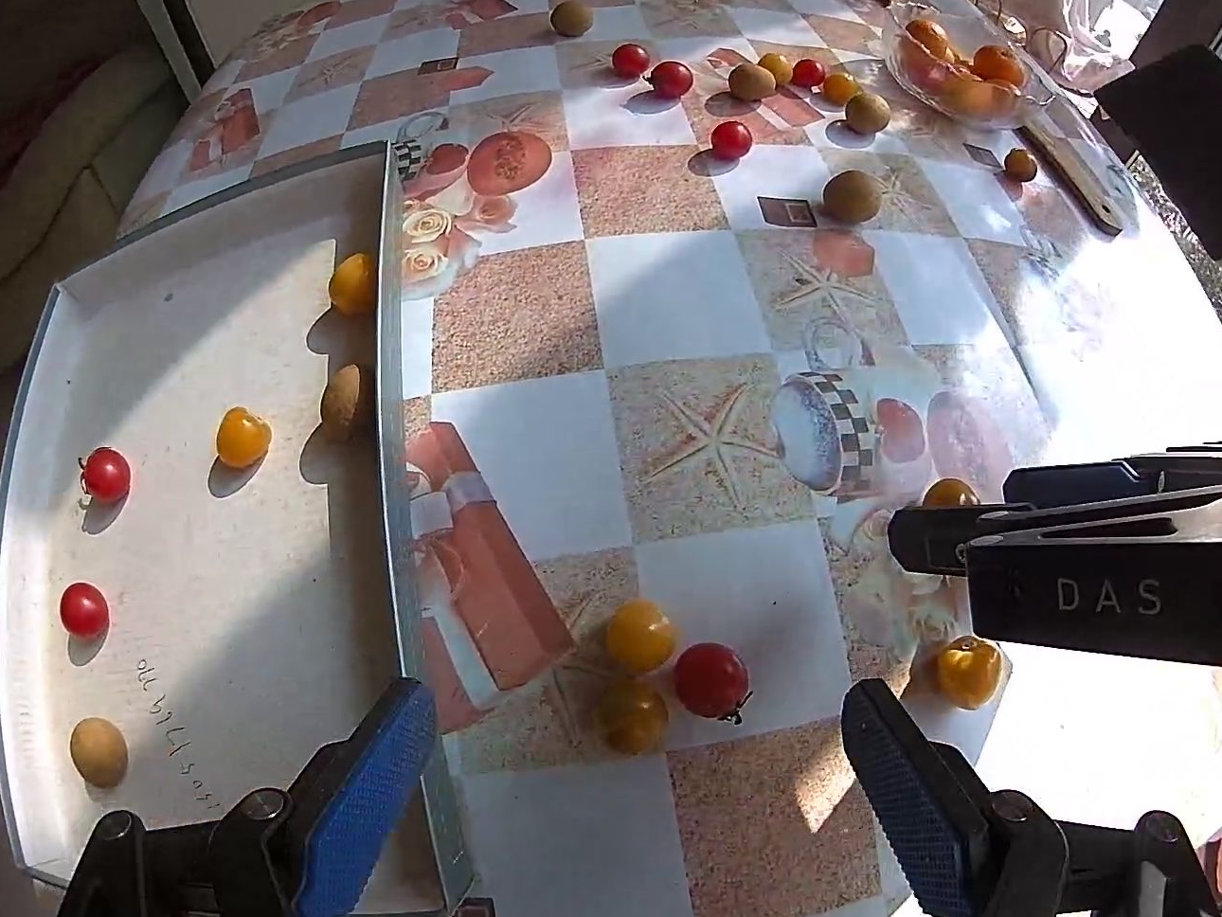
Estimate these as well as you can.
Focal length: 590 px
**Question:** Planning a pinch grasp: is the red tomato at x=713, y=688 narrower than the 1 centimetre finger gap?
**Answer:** Nope.

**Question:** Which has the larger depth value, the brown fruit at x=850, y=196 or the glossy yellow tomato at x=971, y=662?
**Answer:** The brown fruit.

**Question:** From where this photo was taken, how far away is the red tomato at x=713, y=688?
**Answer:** ~15.7 centimetres.

